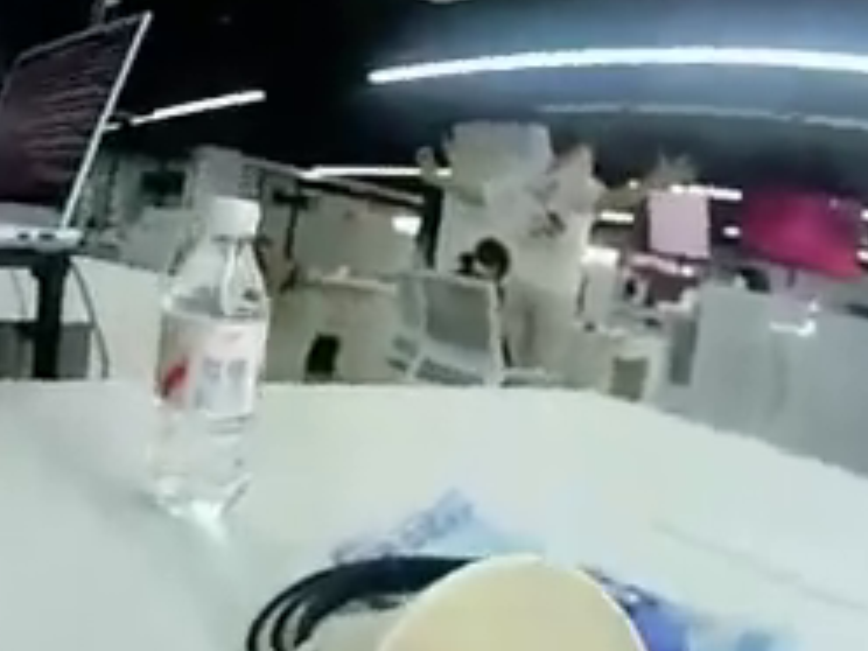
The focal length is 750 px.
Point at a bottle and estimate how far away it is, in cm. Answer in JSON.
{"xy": [215, 288], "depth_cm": 38.7}
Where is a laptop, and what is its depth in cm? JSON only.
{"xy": [61, 96], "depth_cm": 75.3}
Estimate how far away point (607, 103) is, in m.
4.92
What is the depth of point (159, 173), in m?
5.53
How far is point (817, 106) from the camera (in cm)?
393.4
